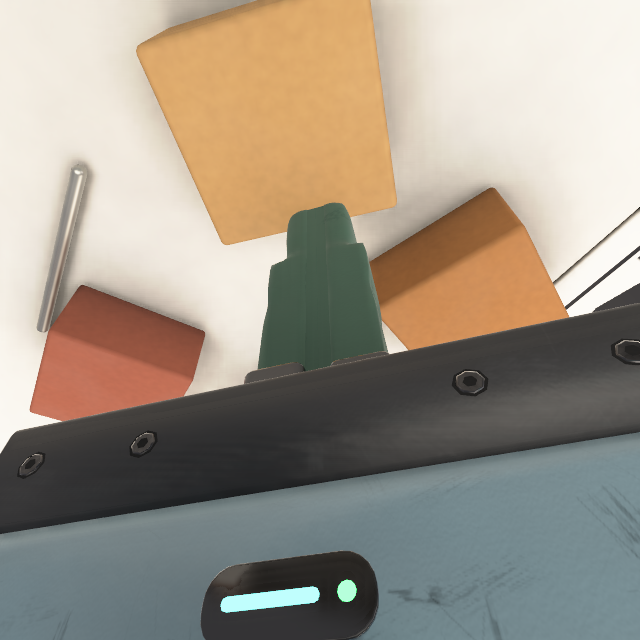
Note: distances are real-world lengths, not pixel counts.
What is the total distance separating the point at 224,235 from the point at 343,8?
10.7 centimetres

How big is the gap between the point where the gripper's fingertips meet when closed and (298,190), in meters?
0.06

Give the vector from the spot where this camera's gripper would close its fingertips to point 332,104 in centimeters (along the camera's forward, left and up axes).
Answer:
(2.5, -0.4, 5.7)

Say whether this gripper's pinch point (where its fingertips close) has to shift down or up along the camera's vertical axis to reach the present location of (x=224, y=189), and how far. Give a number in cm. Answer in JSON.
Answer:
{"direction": "up", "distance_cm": 2.9}

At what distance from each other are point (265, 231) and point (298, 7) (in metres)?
0.09

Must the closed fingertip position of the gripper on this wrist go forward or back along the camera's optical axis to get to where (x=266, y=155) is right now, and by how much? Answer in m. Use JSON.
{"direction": "forward", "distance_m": 0.038}

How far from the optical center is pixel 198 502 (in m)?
0.06

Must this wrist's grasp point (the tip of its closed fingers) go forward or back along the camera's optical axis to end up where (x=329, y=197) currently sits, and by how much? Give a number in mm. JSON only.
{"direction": "forward", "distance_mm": 51}

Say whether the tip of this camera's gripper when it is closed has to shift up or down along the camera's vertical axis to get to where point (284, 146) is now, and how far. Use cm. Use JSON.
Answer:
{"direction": "up", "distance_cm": 4.4}

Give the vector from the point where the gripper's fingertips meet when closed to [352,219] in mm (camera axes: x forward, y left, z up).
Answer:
(114, -19, 31)

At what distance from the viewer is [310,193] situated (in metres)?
0.20

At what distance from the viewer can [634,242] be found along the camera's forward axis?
0.911 feet

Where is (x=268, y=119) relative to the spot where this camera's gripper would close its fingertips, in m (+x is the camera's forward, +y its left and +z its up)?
(0.028, 0.023, 0.053)

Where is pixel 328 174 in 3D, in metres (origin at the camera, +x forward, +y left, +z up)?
(0.194, -0.004, 0.066)

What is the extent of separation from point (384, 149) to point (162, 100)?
0.09 meters

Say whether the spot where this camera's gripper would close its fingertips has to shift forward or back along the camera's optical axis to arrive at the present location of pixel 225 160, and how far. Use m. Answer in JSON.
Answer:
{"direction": "forward", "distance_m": 0.039}

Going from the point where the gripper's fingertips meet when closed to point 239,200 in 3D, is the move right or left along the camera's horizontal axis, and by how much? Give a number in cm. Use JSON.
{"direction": "left", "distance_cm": 3.9}

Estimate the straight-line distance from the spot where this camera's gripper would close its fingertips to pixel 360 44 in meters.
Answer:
0.07

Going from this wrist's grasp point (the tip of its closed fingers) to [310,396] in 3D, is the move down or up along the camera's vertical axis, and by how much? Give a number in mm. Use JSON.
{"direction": "down", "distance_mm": 42}

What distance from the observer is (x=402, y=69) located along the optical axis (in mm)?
211
